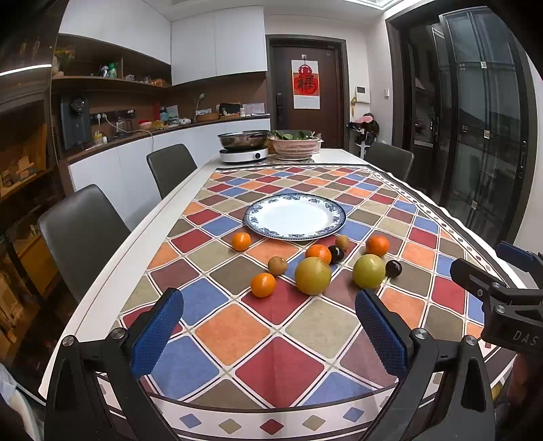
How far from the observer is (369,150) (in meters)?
1.013

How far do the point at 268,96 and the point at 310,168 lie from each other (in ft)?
5.670

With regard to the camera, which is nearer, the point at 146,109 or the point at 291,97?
the point at 146,109

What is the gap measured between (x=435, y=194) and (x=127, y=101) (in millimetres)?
2878

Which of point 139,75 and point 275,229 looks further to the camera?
point 139,75

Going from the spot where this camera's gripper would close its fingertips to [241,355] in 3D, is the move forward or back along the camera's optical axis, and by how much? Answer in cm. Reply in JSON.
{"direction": "forward", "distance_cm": 6.5}

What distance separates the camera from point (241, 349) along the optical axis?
0.663 feet

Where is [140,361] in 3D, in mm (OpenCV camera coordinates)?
(-48, 49, 56)

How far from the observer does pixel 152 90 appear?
156.0 cm

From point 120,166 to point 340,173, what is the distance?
3.805 ft

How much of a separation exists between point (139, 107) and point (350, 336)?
2364 millimetres

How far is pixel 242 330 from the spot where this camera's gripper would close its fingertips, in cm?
12.8

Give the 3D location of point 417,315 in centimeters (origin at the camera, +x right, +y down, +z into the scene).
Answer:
(19.6, 11.2, 20.8)

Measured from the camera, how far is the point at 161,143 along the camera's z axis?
138.7cm

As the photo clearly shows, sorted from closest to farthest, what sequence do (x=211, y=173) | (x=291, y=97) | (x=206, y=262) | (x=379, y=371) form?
(x=379, y=371)
(x=206, y=262)
(x=211, y=173)
(x=291, y=97)

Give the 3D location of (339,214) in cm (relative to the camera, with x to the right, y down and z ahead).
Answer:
(15.4, -3.6, 43.6)

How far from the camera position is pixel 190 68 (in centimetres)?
154.5

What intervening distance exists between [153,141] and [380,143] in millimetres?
1512

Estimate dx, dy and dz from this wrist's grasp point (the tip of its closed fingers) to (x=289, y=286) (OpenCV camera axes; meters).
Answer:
(0.028, 0.043, 0.153)

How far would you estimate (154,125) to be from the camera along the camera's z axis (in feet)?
5.559

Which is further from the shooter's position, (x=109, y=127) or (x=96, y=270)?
(x=109, y=127)

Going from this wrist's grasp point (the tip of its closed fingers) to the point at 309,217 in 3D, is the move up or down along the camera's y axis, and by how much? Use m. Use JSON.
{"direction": "up", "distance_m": 0.063}

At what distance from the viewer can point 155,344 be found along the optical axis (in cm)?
7.0

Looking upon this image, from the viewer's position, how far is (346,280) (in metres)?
0.285

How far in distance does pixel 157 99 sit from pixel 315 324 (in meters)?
2.680

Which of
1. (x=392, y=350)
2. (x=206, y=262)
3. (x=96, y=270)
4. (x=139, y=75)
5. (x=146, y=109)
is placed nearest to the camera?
(x=392, y=350)

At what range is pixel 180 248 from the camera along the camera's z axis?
377 millimetres
